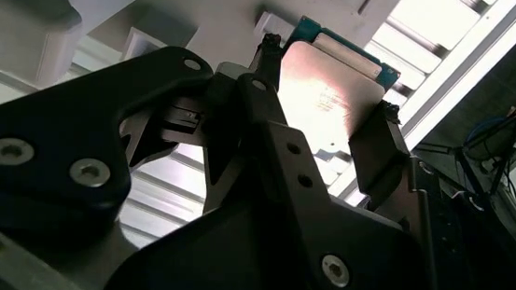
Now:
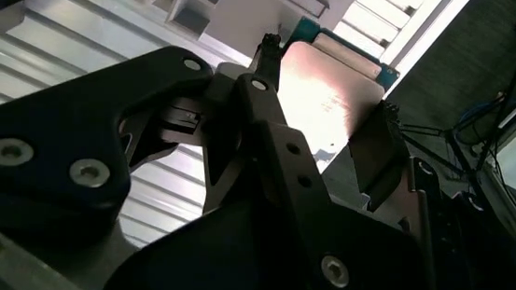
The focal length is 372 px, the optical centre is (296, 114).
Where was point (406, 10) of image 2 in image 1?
[435, 51]
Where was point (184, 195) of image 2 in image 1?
hidden
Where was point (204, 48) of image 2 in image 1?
hidden
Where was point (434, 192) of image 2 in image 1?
on the gripper
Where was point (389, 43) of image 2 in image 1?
[413, 91]
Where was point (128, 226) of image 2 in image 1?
hidden
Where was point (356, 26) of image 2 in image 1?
hidden
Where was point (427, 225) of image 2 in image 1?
on the gripper
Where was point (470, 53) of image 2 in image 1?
hidden
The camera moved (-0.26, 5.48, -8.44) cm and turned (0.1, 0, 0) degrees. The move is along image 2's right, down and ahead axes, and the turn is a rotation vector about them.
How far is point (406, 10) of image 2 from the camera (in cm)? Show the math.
Match in image 1: (435, 51)
Lens distortion: small
With the camera's turn undone = (435, 51) rotated by (-0.1, 0, 0) degrees = (435, 52)
Disparity in y = 52 − 10 = 42 px
Pixels from centre = 52 − 114 = -62 px
Depth = (focal length × move down − pixels from centre × move ahead) ÷ disparity = (372 × 5.48 − (-62) × (-8.44)) ÷ 42 = (2038.56 − 523.28) ÷ 42 = 1515.28 ÷ 42 = 36.1 cm
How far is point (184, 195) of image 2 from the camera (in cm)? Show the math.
Match in image 1: hidden, so can't triangulate
Depth by eye ≈ 50.0 cm
